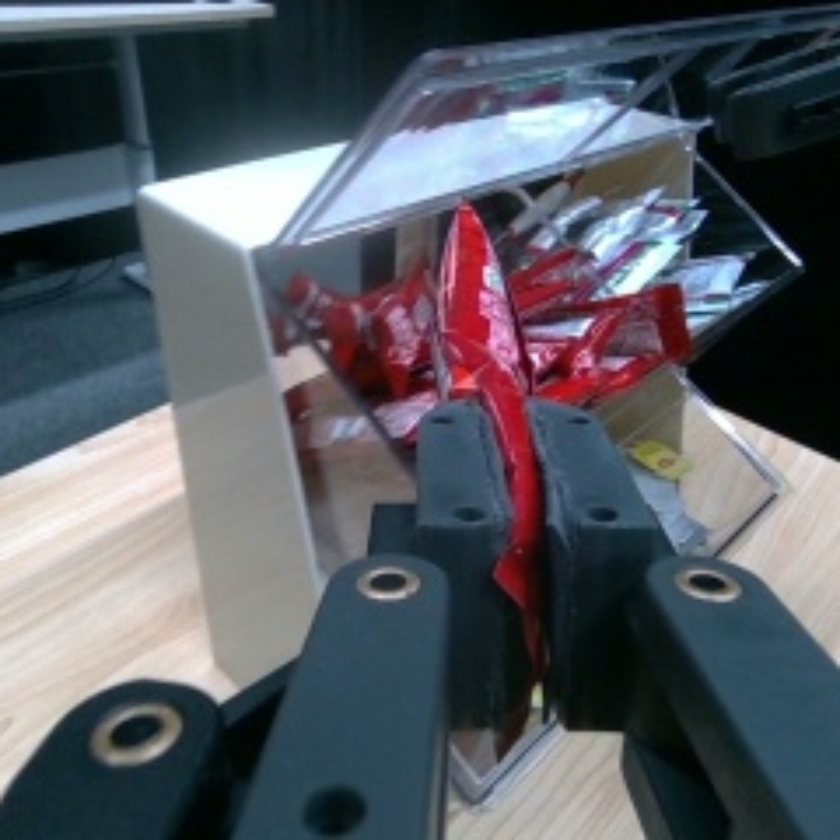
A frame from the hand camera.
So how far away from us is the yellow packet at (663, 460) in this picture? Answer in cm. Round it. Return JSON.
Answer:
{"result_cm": 43}
